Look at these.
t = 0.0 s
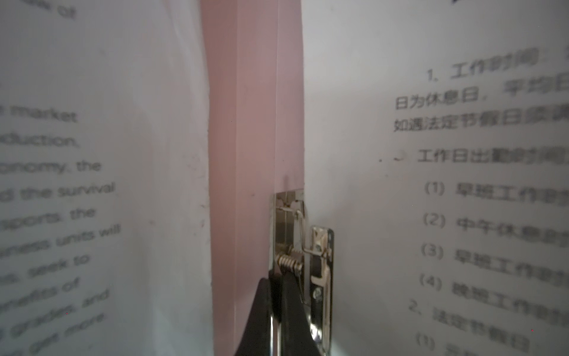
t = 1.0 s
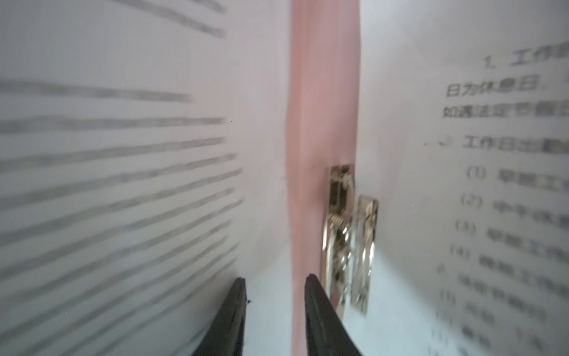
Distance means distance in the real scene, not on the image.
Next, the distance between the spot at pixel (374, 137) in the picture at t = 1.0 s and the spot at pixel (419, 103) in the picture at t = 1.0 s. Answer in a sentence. The spot at pixel (374, 137) in the picture at t = 1.0 s and the spot at pixel (419, 103) in the picture at t = 1.0 s sit about 2.5 centimetres from each other.
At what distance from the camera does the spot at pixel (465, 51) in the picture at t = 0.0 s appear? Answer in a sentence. Seen from the camera, the spot at pixel (465, 51) in the picture at t = 0.0 s lies at a depth of 6.1 centimetres.
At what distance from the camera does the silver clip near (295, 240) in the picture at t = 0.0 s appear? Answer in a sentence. The range from the camera to the silver clip near (295, 240) in the picture at t = 0.0 s is 10.2 centimetres.
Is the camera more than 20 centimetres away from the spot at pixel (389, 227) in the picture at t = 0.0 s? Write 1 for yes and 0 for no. 0
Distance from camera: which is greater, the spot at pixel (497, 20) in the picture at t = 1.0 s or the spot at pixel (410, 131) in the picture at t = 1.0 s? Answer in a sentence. Comparing the spot at pixel (410, 131) in the picture at t = 1.0 s and the spot at pixel (497, 20) in the picture at t = 1.0 s, the more distant object is the spot at pixel (410, 131) in the picture at t = 1.0 s.
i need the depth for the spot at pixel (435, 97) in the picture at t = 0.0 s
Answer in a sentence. The scene depth at the spot at pixel (435, 97) in the picture at t = 0.0 s is 6.6 centimetres.
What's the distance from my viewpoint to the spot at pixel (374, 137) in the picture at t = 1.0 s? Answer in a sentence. The distance between the camera and the spot at pixel (374, 137) in the picture at t = 1.0 s comes out to 10.7 centimetres.
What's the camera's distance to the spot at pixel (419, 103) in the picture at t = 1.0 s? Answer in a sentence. The estimated depth of the spot at pixel (419, 103) in the picture at t = 1.0 s from the camera is 8.7 centimetres.
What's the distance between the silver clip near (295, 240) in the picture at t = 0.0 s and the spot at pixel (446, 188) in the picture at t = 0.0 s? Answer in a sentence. Taking depth into account, the silver clip near (295, 240) in the picture at t = 0.0 s and the spot at pixel (446, 188) in the picture at t = 0.0 s are 6.4 centimetres apart.
